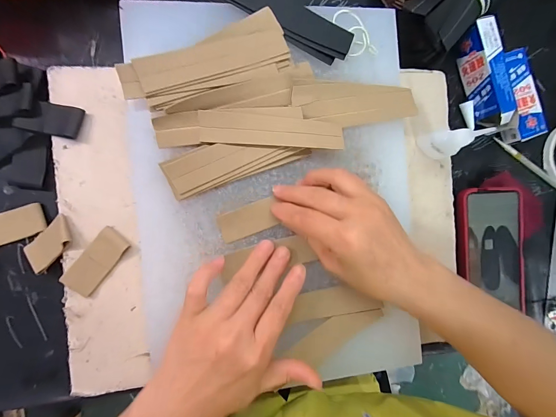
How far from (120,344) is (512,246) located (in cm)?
44.3

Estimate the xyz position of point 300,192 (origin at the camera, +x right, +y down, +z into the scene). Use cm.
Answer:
(1.9, -1.3, 23.5)

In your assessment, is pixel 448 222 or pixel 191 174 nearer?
pixel 191 174

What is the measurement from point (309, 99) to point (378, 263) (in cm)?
15.6

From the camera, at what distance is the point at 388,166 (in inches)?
11.04

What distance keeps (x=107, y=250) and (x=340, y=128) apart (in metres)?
0.238

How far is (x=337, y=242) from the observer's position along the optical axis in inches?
8.12

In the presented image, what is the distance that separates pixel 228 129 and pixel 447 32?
0.843 feet

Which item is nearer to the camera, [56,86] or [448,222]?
[56,86]

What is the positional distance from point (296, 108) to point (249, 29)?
0.078 m

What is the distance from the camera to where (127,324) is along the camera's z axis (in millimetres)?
262

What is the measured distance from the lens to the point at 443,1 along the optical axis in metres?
0.292

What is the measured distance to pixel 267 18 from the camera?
255 millimetres

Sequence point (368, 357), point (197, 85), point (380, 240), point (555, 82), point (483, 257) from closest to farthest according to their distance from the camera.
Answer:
point (380, 240)
point (197, 85)
point (368, 357)
point (483, 257)
point (555, 82)

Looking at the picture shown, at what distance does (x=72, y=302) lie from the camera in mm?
253

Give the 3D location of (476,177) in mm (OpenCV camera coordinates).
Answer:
(244, -38, 344)

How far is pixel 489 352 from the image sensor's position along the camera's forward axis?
22.8 cm

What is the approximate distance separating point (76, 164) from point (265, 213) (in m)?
0.175

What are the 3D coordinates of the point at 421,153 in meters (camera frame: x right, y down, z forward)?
(0.156, -0.060, 0.307)

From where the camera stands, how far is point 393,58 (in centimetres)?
28.3

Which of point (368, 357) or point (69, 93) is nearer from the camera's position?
point (69, 93)

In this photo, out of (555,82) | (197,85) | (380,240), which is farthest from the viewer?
(555,82)

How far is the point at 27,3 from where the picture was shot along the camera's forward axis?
274mm
